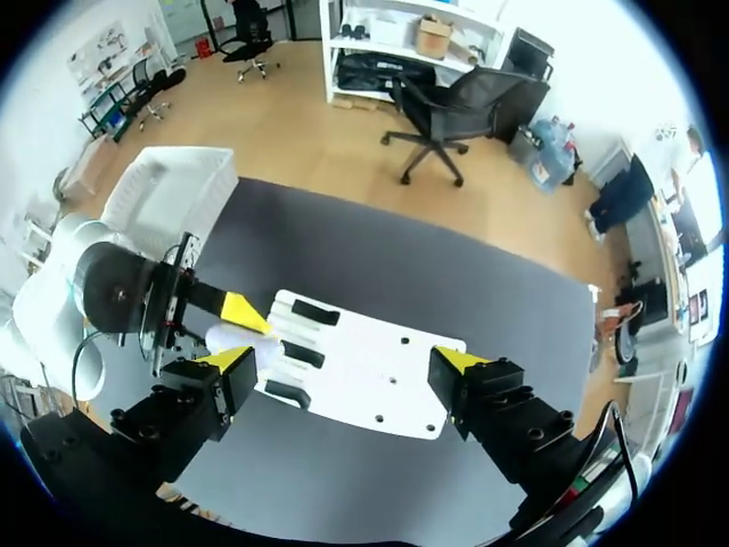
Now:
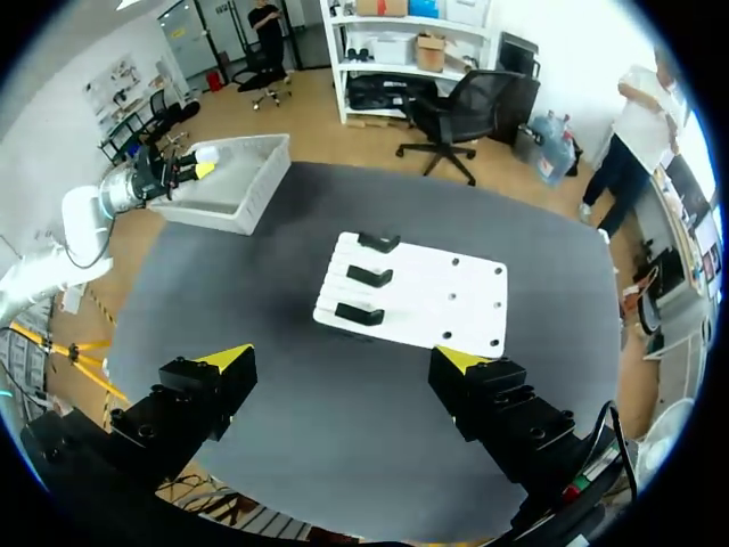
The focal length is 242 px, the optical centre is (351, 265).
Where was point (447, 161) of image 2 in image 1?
[435, 155]
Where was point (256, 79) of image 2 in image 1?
[244, 49]
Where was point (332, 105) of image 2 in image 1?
[319, 82]
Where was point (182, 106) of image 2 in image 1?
[168, 73]
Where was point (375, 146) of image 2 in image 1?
[359, 131]
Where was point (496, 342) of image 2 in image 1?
[432, 427]
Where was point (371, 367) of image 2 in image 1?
[302, 437]
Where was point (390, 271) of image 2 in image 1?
[321, 356]
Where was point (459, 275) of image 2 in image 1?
[406, 356]
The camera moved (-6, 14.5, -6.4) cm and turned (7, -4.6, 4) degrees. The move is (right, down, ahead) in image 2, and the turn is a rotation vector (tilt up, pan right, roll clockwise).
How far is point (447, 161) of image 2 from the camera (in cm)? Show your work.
Same point in image 1: (435, 155)
Lens distortion: too large to triangulate
Depth by eye ≈ 152.4 cm
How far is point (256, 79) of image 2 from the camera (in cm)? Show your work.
Same point in image 1: (244, 49)
Lens distortion: too large to triangulate
Depth by eye ≈ 195.6 cm
